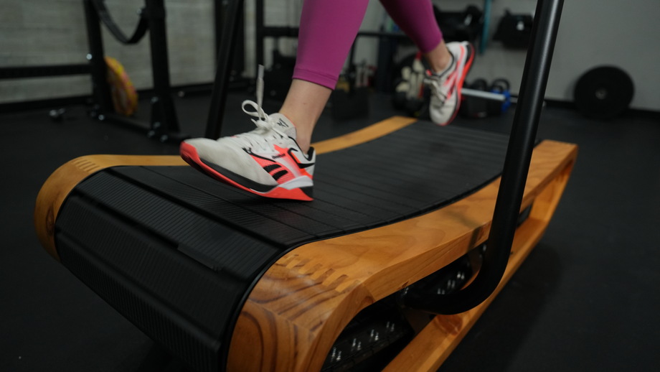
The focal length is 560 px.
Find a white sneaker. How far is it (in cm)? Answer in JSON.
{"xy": [257, 157], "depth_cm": 98.7}
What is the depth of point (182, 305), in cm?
82.5
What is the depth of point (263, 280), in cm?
78.8
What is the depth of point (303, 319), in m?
0.73
